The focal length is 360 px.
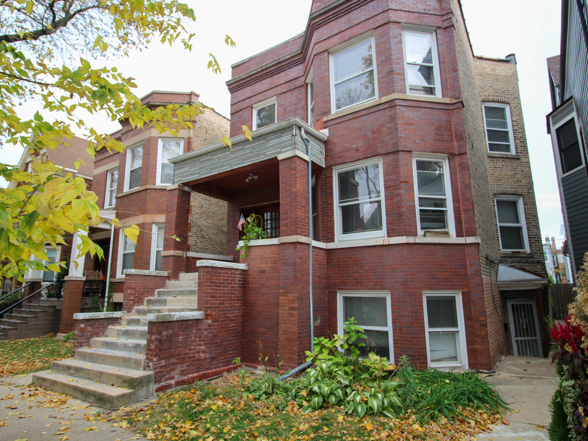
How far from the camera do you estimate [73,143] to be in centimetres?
2498

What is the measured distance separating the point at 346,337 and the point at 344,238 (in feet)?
8.73

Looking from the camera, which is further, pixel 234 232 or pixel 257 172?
pixel 234 232

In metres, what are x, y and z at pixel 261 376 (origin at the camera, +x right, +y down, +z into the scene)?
(-0.64, 3.03, 6.95)

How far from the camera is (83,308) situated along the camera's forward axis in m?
13.8

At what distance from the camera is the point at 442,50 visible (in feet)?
29.0

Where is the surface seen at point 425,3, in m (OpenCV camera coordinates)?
(3.22, -5.33, 8.97)

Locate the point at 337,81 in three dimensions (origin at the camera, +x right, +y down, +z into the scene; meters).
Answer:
(1.12, -3.64, 9.45)

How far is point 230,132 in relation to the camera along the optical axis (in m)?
12.5

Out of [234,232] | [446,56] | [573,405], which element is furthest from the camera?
[234,232]

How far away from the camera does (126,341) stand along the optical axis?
707 centimetres

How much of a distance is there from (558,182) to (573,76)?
345 cm

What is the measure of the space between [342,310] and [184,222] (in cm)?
490

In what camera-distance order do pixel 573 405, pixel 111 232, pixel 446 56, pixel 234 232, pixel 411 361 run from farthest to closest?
1. pixel 111 232
2. pixel 234 232
3. pixel 446 56
4. pixel 411 361
5. pixel 573 405

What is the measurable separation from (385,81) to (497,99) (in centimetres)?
755

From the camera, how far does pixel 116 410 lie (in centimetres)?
532

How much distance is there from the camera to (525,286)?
1014 centimetres

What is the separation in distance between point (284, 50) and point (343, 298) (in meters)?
8.41

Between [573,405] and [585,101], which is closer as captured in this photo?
[573,405]

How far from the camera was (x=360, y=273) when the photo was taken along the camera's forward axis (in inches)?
317

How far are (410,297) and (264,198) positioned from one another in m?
5.24

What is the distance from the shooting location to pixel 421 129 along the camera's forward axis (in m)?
8.30

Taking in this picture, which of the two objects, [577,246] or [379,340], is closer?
[379,340]
